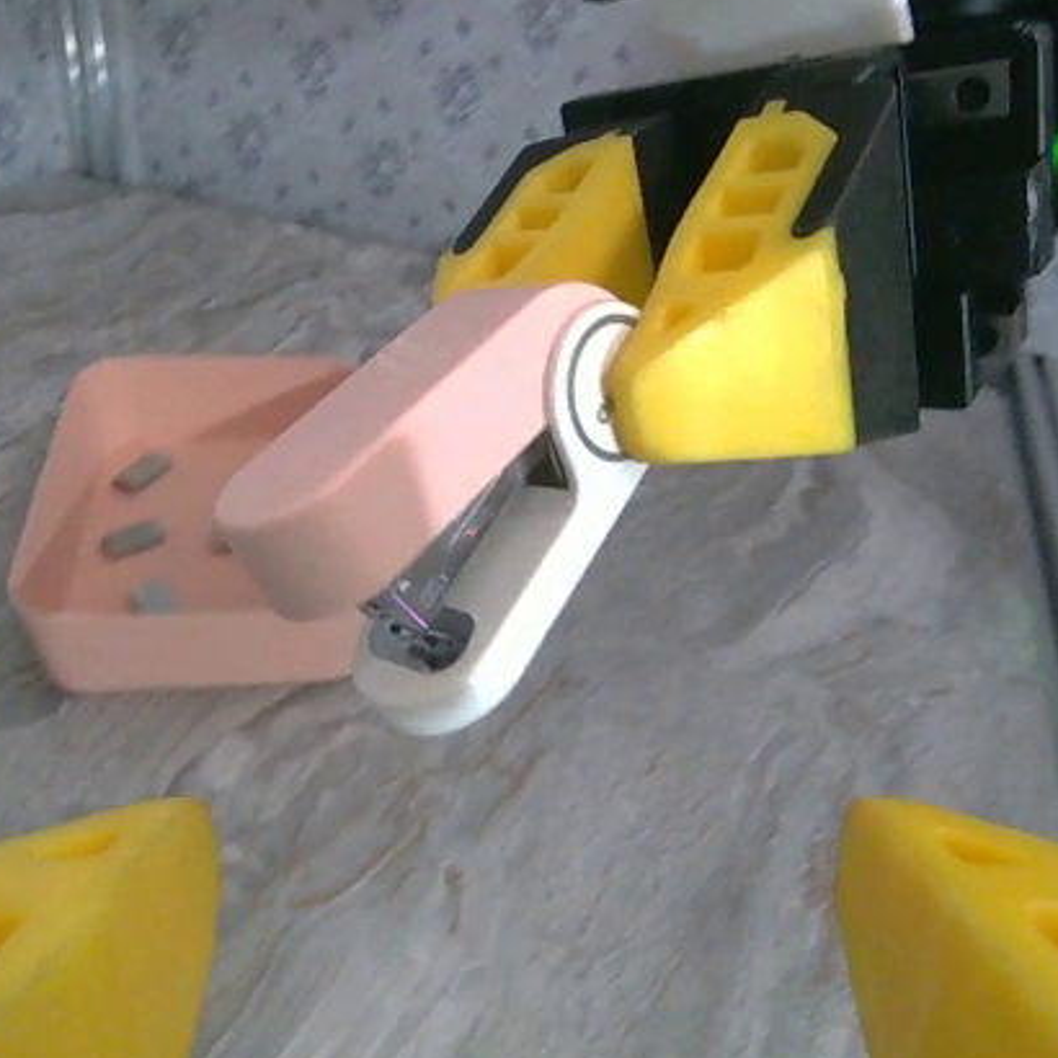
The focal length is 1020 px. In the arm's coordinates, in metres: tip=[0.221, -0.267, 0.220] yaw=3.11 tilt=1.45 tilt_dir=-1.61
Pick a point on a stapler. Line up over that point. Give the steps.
Stapler: at (424, 463)
Where the gripper would land: below the picture
Error right in the picture ≈ -0.014 m
Error up in the picture ≈ 0.045 m
Picture right, in the arm's axes = (cos(yaw), sin(yaw)) = (cos(3.11), sin(3.11)) = (-1.000, 0.032)
Picture up, in the arm's axes = (-sin(yaw), cos(yaw)) = (-0.032, -1.000)
Move = error right × picture right + error up × picture up = -0.014 × (-1.000, 0.032) + 0.045 × (-0.032, -1.000) = (0.013, -0.045) m
Target = tip + move = (0.221, -0.267) + (0.013, -0.045) = (0.234, -0.312) m
Distance to move = √(0.013² + (-0.045)²) = 0.047 m
Lined up before moving (within 0.02 m)? 0.047 ≥ 0.02, so no
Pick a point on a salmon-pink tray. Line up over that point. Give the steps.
Salmon-pink tray: at (63, 630)
Where the gripper would land: below the picture
Error right in the picture ≈ -0.143 m
Error up in the picture ≈ 0.197 m
Picture right, in the arm's axes = (cos(yaw), sin(yaw)) = (cos(3.11), sin(3.11)) = (-1.000, 0.032)
Picture up, in the arm's axes = (-sin(yaw), cos(yaw)) = (-0.032, -1.000)
Move = error right × picture right + error up × picture up = -0.143 × (-1.000, 0.032) + 0.197 × (-0.032, -1.000) = (0.137, -0.202) m
Target = tip + move = (0.221, -0.267) + (0.137, -0.202) = (0.358, -0.469) m
Distance to move = √(0.137² + (-0.202)²) = 0.244 m
Lined up before moving (within 0.02 m)? 0.244 ≥ 0.02, so no
